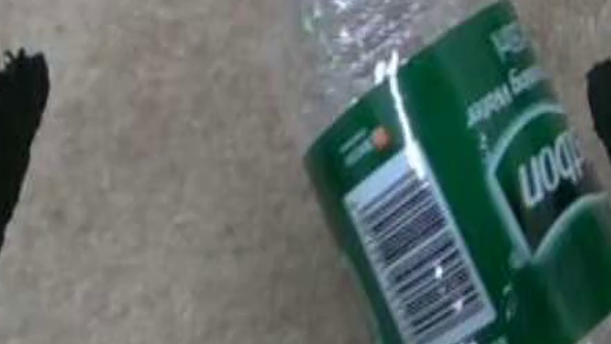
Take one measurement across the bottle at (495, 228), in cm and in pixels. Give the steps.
Physical size ≈ 5.1 cm
Endpoints: (358, 282), (599, 189)
Apparent size = sqrt((599 - 358)^2 + (282 - 189)^2) = 258 px
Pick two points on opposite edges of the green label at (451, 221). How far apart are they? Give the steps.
Physical size ≈ 5.0 cm
Endpoints: (355, 269), (583, 157)
Apparent size = sqrt((583 - 355)^2 + (269 - 157)^2) = 254 px
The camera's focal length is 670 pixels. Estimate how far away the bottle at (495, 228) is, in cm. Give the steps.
Distance from the camera = focal length * physical size / apparent size = 670 * 5.1 / 258 = 13.2 cm
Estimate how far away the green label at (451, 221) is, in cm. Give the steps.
Distance from the camera = focal length * physical size / apparent size = 670 * 5.0 / 254 = 13.2 cm
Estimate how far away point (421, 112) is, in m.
0.13
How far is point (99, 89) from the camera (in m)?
0.22
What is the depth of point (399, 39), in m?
0.14
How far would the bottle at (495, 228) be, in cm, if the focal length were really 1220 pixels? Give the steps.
Distance from the camera = focal length * physical size / apparent size = 1220 * 5.1 / 258 = 24.1 cm
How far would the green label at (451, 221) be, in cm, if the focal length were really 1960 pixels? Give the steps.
Distance from the camera = focal length * physical size / apparent size = 1960 * 5.0 / 254 = 38.6 cm
